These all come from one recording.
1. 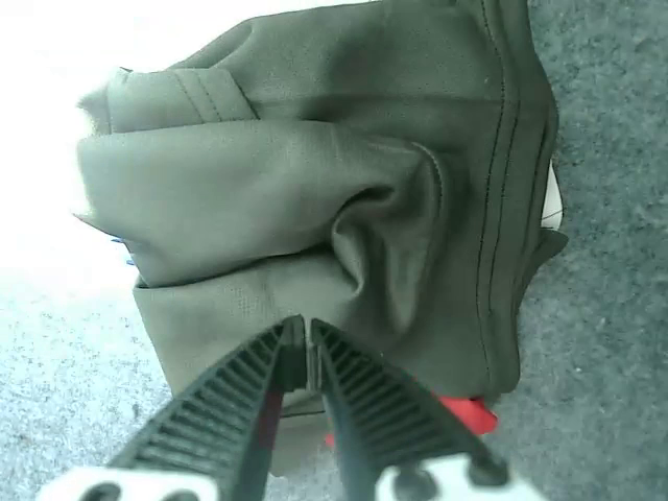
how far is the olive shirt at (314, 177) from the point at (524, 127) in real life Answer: 9 cm.
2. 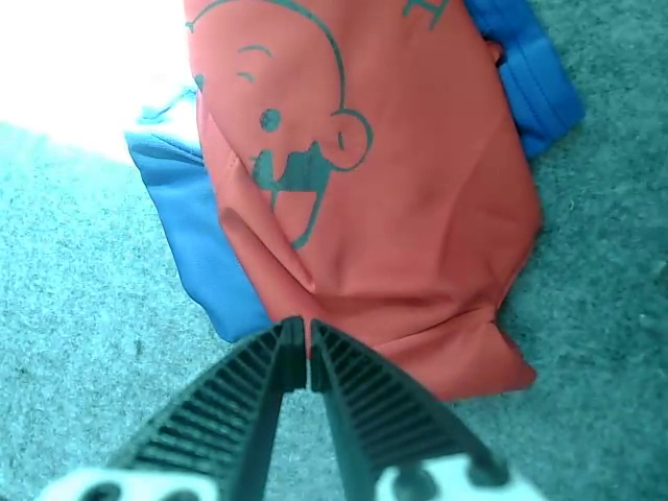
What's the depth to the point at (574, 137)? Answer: 22 cm.
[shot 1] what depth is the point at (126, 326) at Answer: 28 cm.
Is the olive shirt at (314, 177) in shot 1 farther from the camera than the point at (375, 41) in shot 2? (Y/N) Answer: N.
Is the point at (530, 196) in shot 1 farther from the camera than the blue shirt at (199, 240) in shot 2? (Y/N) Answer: N.
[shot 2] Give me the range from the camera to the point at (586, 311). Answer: 22 cm.
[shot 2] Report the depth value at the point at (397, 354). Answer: 21 cm.
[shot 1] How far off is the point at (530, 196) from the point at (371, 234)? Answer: 7 cm.
